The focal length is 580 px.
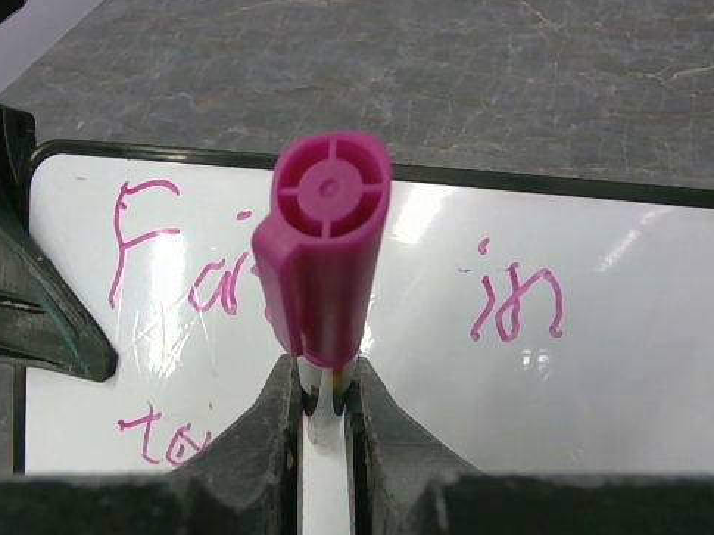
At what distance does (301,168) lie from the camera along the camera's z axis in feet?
0.202

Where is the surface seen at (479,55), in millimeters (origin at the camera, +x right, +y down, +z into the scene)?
(93, -161, 451)

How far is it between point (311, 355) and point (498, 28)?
0.440m

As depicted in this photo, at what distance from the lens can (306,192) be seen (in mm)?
61

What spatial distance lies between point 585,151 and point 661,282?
0.220m

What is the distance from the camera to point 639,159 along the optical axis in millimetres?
363

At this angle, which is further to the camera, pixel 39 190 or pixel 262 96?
pixel 262 96

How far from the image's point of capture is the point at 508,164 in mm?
384

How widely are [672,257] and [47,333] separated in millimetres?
226

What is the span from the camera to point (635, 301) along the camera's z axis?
0.179m

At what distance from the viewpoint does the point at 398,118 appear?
17.07 inches

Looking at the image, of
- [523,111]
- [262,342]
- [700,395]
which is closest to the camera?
[700,395]

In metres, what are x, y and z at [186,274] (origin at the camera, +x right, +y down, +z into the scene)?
(-0.067, 0.003, 0.222)

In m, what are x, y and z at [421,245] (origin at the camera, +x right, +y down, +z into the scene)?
(0.022, -0.007, 0.197)

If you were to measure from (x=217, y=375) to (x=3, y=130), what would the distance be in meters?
0.134

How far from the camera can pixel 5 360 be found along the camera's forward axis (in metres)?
0.225

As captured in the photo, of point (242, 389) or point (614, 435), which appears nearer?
point (614, 435)

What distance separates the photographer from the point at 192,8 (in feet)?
1.966

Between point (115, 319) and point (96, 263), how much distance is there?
2.4cm

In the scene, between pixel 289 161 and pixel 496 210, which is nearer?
pixel 289 161

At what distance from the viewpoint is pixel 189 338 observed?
0.223 meters

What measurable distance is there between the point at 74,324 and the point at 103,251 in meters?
0.032

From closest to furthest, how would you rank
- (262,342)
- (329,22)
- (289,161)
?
(289,161), (262,342), (329,22)
